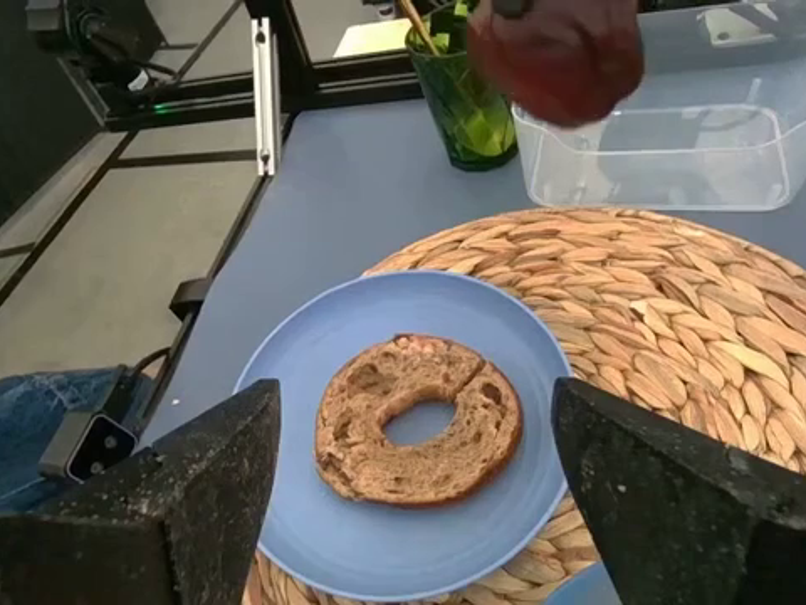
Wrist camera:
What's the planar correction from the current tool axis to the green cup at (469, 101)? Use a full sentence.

To center the green cup at (469, 101) on the tool axis, the gripper moves 2.8 in to the right and 2.2 in up.

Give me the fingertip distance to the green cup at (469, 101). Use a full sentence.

The green cup at (469, 101) is located 14.2 in from the end effector's fingertips.

